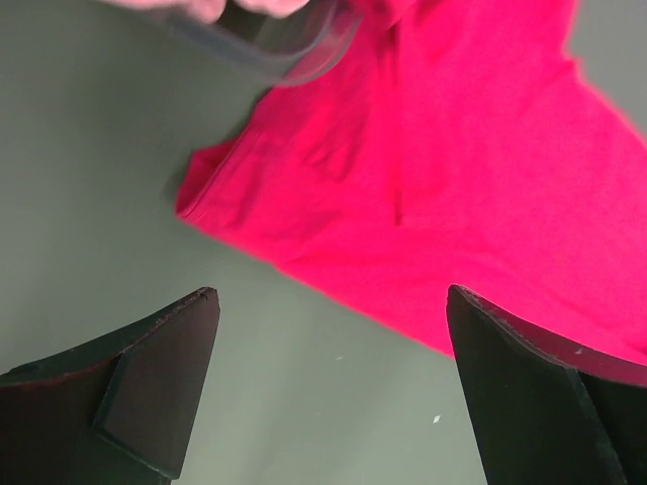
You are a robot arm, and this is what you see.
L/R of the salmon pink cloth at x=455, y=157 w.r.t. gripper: right
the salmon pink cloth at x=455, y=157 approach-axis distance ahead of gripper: 0.20 meters
